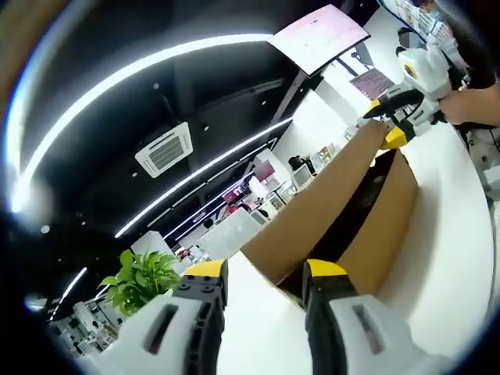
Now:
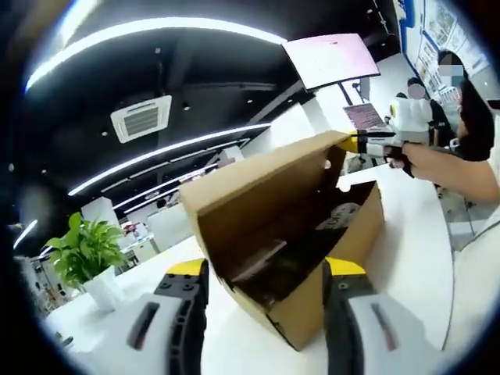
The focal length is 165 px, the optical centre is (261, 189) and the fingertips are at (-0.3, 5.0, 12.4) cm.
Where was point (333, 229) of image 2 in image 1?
[365, 207]
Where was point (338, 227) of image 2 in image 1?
[369, 204]
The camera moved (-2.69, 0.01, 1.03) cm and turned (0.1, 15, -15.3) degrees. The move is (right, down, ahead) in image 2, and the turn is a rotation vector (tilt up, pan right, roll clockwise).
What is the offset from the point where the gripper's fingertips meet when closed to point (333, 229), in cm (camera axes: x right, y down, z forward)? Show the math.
Match in image 1: (365, 207)
Lens distortion: too large to triangulate
Depth ~ 24.5 cm
Right of the camera ~ 11.6 cm
Down from the camera ~ 6.4 cm
Offset = (right, down, depth) - fingertips = (11.6, 6.4, 24.5) - (-0.3, 5.0, 12.4) = (11.9, 1.4, 12.1) cm
Between the fingers? no
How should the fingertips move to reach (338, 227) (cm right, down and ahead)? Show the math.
Match in image 1: (369, 204)
Lens distortion: too large to triangulate
Depth ~ 23.8 cm
Right of the camera ~ 12.3 cm
Down from the camera ~ 6.0 cm
Offset = (right, down, depth) - fingertips = (12.3, 6.0, 23.8) - (-0.3, 5.0, 12.4) = (12.6, 1.0, 11.4) cm
Between the fingers? no
